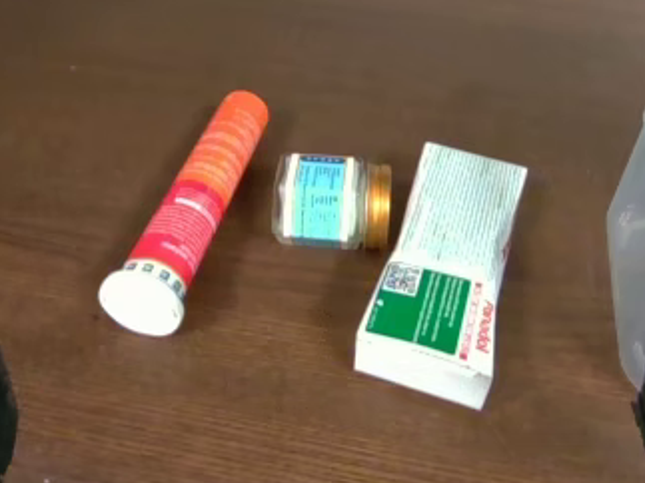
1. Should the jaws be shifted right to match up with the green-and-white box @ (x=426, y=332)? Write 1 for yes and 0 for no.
1
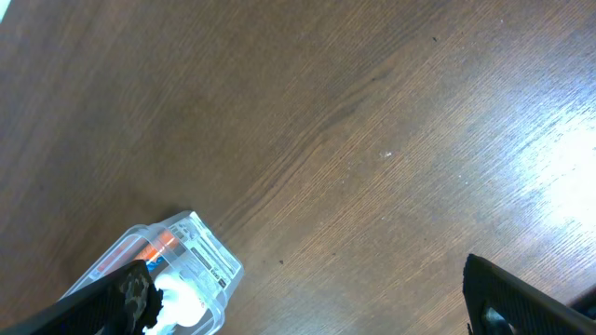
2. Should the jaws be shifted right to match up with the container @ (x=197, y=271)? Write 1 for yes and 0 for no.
0
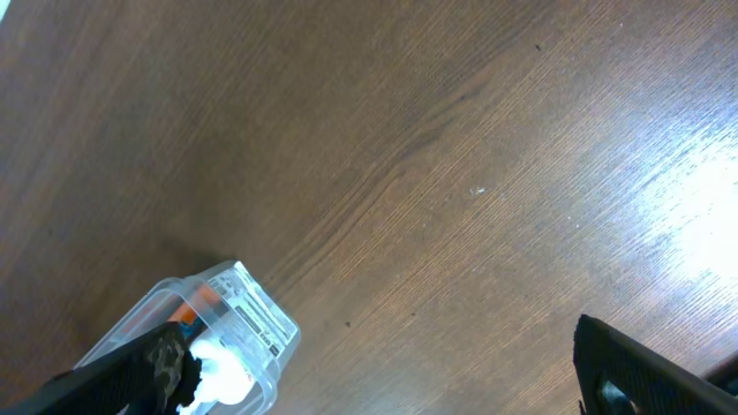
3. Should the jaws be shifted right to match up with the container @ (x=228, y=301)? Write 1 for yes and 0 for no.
0
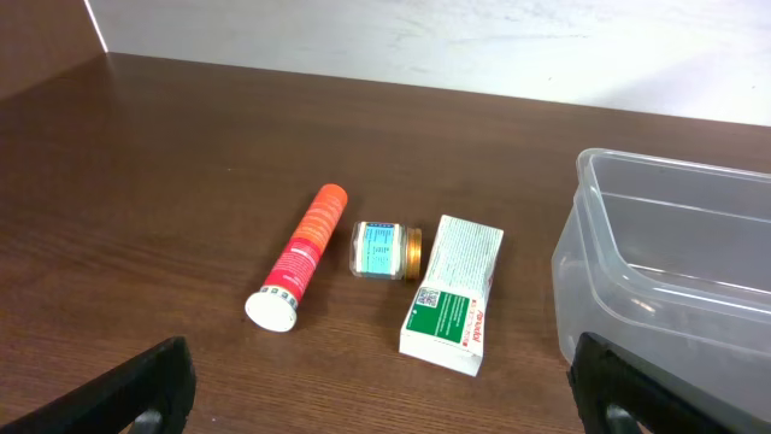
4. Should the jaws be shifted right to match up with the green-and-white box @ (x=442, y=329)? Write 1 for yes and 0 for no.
1
